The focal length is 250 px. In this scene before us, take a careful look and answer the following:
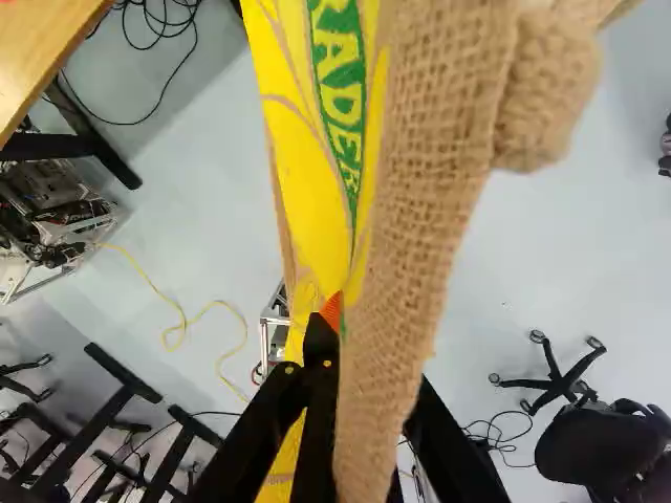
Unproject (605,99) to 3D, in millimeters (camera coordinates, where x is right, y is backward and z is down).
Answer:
(1137, -1042, -709)

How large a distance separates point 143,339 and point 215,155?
1225 mm

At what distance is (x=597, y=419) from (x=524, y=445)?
1.159m

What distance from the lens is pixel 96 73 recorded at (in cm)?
96.7

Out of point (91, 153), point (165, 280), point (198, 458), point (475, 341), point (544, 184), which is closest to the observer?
point (91, 153)

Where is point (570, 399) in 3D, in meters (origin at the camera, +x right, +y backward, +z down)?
(1.315, -1.421, 0.798)

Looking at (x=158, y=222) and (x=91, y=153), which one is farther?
(x=158, y=222)

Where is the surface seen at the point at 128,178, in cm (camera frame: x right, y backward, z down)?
(-96.5, -111.4, -37.4)

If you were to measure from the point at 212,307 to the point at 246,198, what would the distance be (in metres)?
0.678

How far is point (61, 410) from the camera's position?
181.8cm

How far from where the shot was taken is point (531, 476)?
2.042m

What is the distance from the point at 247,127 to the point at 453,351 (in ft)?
5.424

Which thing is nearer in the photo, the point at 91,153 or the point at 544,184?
the point at 91,153

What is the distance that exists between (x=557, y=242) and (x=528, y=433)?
4.939ft

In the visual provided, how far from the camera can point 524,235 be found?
1.278 meters

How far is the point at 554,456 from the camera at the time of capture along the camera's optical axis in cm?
111.4

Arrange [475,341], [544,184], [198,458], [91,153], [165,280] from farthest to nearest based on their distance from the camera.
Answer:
[198,458] > [475,341] > [165,280] > [544,184] > [91,153]

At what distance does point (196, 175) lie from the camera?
112.7cm

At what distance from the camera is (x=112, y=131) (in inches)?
41.52

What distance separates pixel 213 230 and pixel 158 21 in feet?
2.681

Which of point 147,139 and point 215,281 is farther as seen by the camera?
point 215,281

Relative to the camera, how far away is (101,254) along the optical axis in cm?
128.9

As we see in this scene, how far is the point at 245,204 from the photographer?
3.877ft
